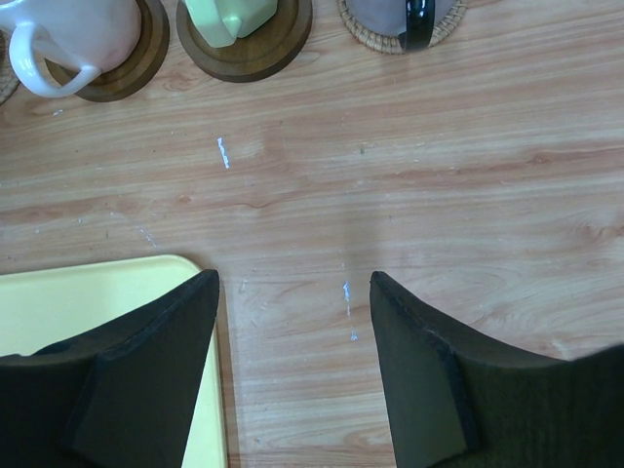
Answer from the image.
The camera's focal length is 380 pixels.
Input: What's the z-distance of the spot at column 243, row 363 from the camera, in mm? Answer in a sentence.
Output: The z-distance from the camera to the spot at column 243, row 363 is 277 mm.
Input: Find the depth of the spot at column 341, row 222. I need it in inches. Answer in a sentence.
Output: The spot at column 341, row 222 is at a depth of 11.0 in.
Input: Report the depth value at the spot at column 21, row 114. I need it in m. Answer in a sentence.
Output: The distance from the camera to the spot at column 21, row 114 is 0.327 m.
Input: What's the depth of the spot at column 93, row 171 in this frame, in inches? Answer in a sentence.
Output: Looking through the camera, the spot at column 93, row 171 is about 12.3 in away.
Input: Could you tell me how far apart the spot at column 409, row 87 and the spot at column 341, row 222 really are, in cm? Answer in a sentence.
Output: The vector from the spot at column 409, row 87 to the spot at column 341, row 222 has a length of 11.3 cm.
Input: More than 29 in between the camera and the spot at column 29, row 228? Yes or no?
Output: No
